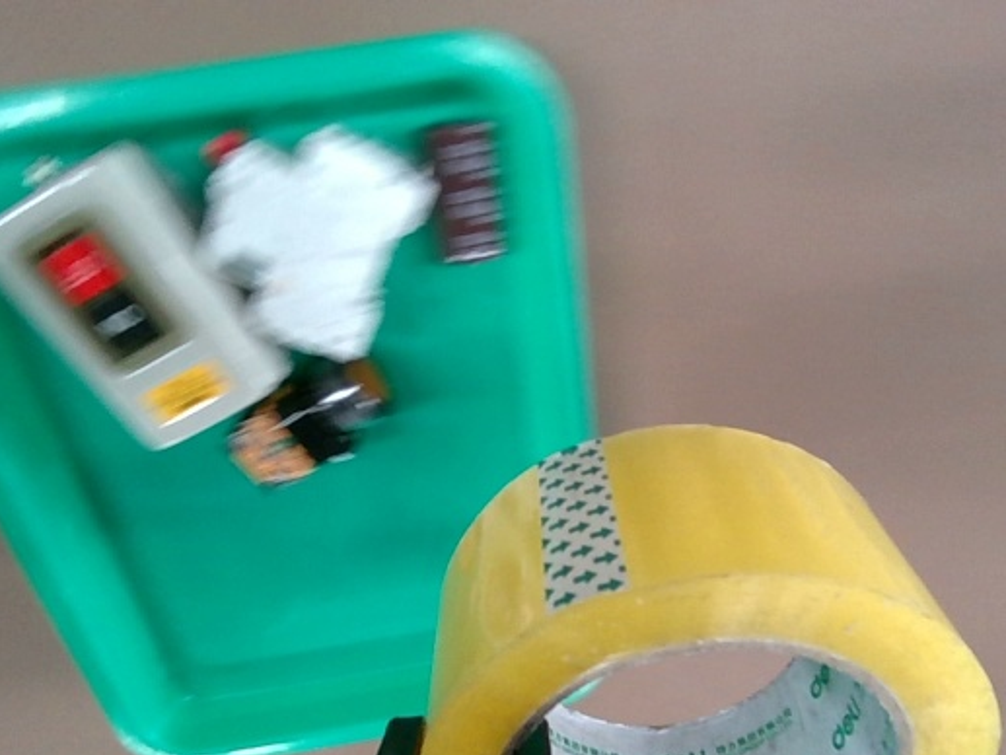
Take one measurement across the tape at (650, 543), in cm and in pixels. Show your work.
Real span ≈ 9.3 cm
Edges: (436, 663), (977, 663)
Span in pixels = 977 - 436 = 541 px
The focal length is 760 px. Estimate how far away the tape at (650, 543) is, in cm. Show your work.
Distance = focal length · real span / span in pixels = 760 · 9.3 / 541 = 13.1 cm
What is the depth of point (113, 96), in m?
0.263
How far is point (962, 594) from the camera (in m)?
0.456
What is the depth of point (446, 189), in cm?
28.2
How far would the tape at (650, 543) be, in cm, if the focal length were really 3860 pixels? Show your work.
Distance = focal length · real span / span in pixels = 3860 · 9.3 / 541 = 66.4 cm
